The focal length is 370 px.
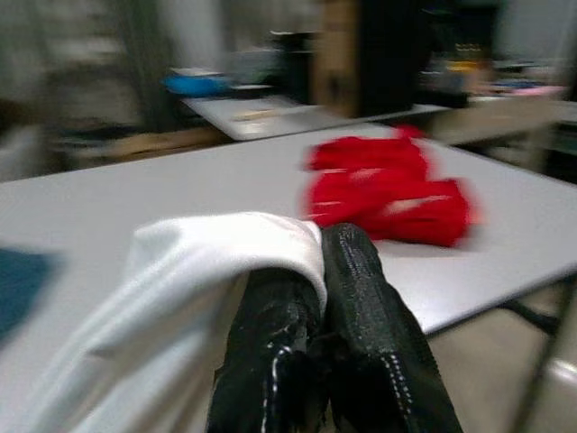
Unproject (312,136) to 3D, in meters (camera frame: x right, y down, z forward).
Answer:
(0.057, -0.175, 0.858)

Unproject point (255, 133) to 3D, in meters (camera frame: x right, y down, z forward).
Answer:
(-0.086, -0.204, 0.953)

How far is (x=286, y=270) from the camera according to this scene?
6.9cm

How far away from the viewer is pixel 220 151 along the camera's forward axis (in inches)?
33.48

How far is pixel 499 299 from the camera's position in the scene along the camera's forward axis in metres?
0.37

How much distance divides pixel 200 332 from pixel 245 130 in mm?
944

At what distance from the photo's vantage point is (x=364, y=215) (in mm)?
466

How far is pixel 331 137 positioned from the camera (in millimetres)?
900

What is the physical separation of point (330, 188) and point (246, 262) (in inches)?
18.56

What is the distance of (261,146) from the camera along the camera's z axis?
84.8 centimetres

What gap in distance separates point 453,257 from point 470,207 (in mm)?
90

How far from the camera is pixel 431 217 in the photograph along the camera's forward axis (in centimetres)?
44.5

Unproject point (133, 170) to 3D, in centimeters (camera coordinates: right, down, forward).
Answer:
(-35.7, -9.3, 83.1)

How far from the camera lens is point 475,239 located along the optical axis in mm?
454

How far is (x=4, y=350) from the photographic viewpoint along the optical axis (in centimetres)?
31.1

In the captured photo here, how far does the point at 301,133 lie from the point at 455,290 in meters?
0.58

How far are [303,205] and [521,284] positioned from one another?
0.959 feet
